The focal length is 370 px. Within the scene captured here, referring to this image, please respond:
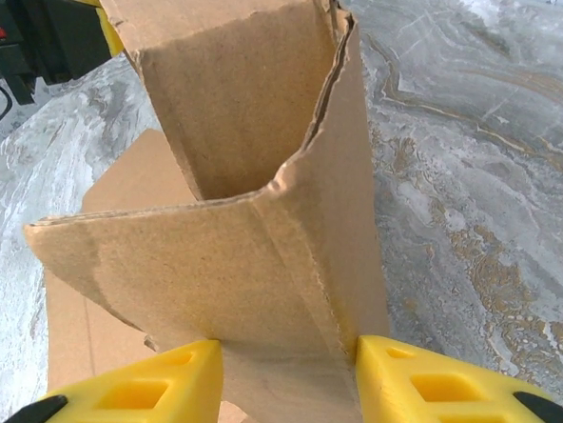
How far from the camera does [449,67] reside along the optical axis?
31.3cm

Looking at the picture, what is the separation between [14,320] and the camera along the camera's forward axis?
1.255 feet

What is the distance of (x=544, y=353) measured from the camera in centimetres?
19.4

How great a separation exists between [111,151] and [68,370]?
0.261 m

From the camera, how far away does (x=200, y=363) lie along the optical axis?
0.077 meters

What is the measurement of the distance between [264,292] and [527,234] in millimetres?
215

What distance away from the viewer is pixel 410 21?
359mm

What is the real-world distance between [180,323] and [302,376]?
42 mm

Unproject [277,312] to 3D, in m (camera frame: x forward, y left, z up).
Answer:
(0.081, 0.001, -0.022)

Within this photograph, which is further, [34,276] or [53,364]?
[34,276]

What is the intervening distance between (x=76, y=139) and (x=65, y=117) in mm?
79

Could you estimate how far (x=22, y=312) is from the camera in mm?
384

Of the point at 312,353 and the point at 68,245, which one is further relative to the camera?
the point at 312,353

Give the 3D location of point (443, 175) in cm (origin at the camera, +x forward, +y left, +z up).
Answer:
(26.7, -11.7, 2.6)

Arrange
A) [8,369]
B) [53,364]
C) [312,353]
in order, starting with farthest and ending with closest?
[8,369] > [53,364] > [312,353]

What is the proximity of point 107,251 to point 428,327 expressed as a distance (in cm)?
20.4

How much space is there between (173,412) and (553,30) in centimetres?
37.0

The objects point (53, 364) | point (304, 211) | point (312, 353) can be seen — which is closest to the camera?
point (304, 211)

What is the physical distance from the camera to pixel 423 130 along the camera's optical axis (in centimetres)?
29.3

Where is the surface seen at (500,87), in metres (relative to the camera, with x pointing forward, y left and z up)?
(0.283, -0.169, 0.096)

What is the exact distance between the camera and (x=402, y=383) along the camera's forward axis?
0.067 meters

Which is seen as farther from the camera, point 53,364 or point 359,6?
point 359,6

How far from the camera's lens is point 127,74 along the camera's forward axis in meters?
0.550
